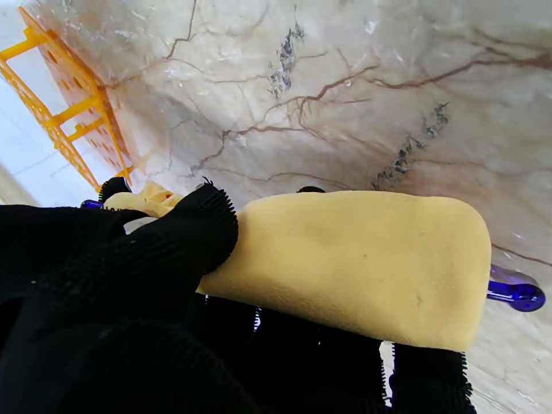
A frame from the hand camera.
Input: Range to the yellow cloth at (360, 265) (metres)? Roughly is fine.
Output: Approximately 0.09 metres.
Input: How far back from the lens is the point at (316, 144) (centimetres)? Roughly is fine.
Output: Approximately 13 centimetres.
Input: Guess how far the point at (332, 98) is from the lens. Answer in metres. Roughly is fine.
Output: Approximately 0.11 metres.
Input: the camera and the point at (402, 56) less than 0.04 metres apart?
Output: No.
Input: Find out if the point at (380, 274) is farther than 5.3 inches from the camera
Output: No.
